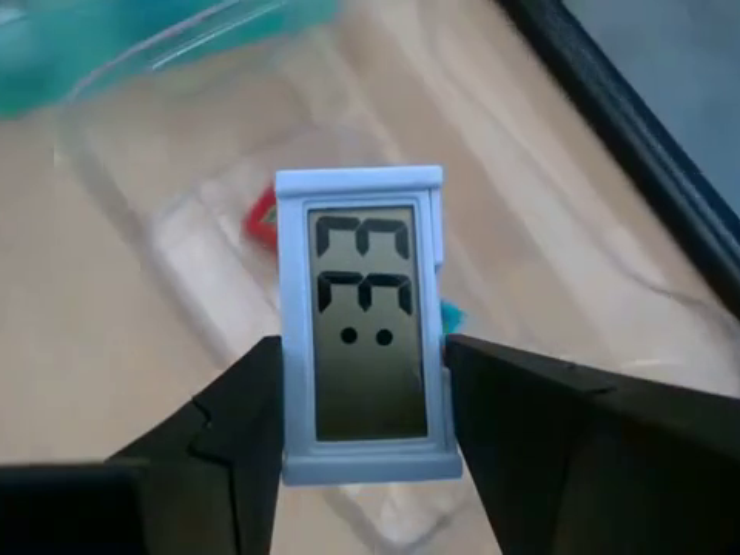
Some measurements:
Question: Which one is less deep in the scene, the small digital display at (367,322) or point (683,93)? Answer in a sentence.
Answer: Checking the small digital display at (367,322) against point (683,93), the one with less depth is the small digital display at (367,322).

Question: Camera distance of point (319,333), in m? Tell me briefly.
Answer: Point (319,333) appears at a camera distance of 0.101 m.

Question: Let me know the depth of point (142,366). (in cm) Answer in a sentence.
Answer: The estimated depth of point (142,366) from the camera is 24.6 cm.

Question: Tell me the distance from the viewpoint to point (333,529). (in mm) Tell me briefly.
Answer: The distance between the lens and point (333,529) is 251 mm.

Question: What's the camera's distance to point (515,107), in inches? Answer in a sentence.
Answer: From where the picture was taken, point (515,107) is about 14.7 in away.

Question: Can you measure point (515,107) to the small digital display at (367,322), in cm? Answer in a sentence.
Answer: Measured point to point, point (515,107) and the small digital display at (367,322) are 32.0 cm apart.

